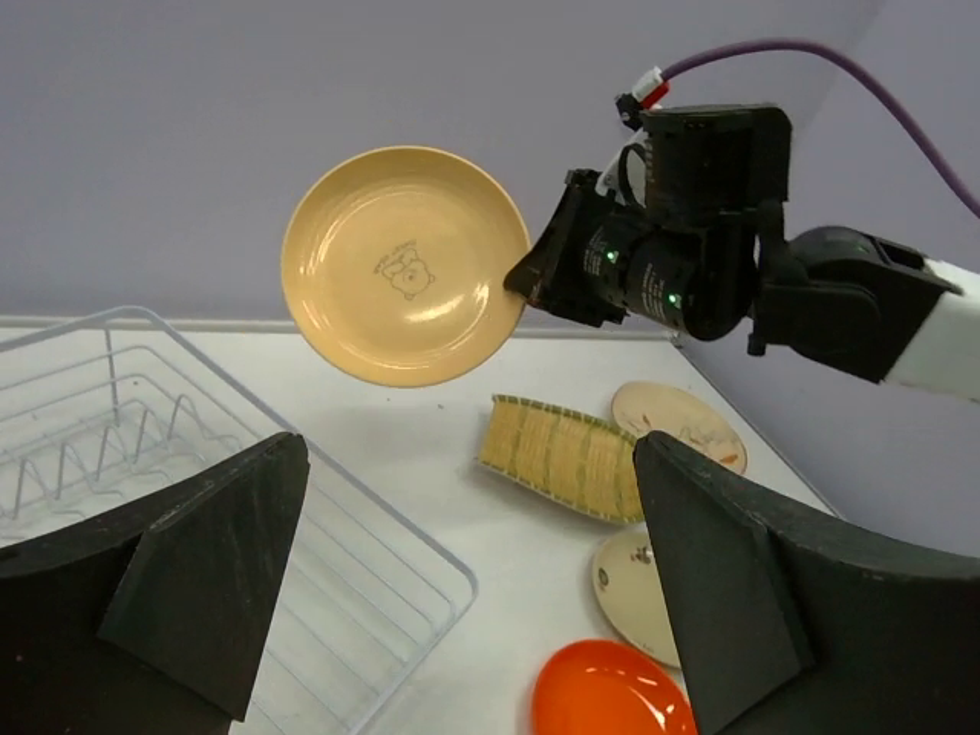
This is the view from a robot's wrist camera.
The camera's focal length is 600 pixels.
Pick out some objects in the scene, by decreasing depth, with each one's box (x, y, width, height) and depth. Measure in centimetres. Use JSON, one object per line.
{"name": "cream plate", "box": [611, 381, 136, 94], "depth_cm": 86.3}
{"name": "yellow woven basket", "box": [478, 395, 165, 130], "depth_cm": 72.6}
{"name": "cream plate", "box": [591, 528, 89, 140], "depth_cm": 61.0}
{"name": "white wire dish rack", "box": [0, 308, 476, 427], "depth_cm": 56.9}
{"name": "orange plate", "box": [531, 640, 166, 95], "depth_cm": 50.3}

